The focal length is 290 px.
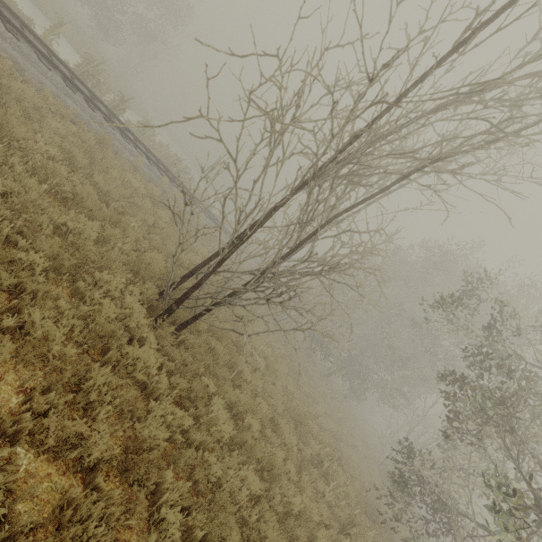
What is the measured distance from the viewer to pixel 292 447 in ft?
29.9

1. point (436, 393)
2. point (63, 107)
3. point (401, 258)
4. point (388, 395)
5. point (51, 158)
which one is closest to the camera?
point (51, 158)

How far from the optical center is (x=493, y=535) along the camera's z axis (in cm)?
897

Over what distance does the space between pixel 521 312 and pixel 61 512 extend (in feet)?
90.1

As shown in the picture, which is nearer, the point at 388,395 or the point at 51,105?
the point at 51,105

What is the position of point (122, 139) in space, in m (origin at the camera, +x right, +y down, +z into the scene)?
(-6.66, -5.86, 12.76)

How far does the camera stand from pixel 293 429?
9.86m

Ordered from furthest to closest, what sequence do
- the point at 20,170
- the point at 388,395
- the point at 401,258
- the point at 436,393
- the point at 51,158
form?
the point at 388,395 → the point at 401,258 → the point at 436,393 → the point at 51,158 → the point at 20,170

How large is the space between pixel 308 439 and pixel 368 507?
451 cm

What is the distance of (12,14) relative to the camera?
9465mm

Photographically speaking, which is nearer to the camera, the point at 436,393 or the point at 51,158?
the point at 51,158

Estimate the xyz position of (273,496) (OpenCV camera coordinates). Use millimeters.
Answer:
(44, 4875, 6181)

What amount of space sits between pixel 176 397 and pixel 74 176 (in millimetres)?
5864

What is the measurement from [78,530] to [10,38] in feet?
40.0

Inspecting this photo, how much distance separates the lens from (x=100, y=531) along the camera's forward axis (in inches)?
108

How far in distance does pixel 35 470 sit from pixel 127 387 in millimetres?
1726

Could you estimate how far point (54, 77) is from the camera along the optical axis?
31.5ft

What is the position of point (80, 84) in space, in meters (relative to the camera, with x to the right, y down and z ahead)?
(-8.03, -7.88, 12.05)

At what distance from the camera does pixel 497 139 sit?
6210mm

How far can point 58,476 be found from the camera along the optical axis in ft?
10.00

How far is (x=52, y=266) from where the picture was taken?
4.44 meters

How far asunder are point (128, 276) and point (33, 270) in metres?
1.75
